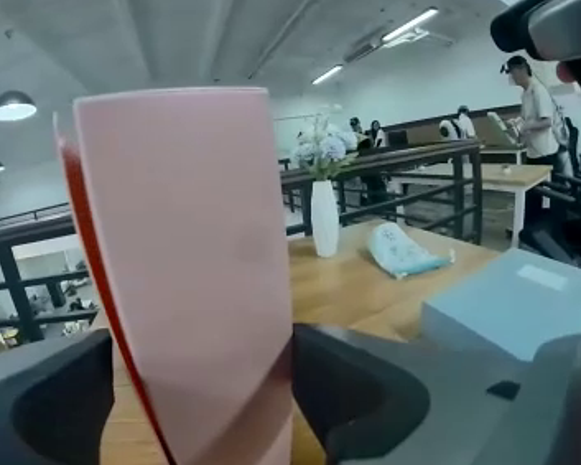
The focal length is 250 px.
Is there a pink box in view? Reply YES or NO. YES
